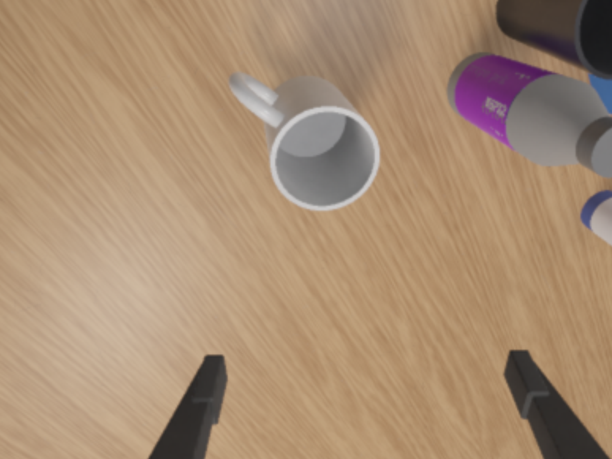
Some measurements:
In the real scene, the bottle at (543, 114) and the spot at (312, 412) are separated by 15.7 in, point to point.
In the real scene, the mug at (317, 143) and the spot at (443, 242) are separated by 6.4 in, point to point.
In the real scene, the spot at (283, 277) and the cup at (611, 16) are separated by 12.8 in, point to point.
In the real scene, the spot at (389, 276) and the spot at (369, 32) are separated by 8.9 in, point to point.
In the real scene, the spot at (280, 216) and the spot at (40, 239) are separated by 7.5 in, point to point.
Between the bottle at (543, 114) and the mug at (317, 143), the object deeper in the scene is the mug.
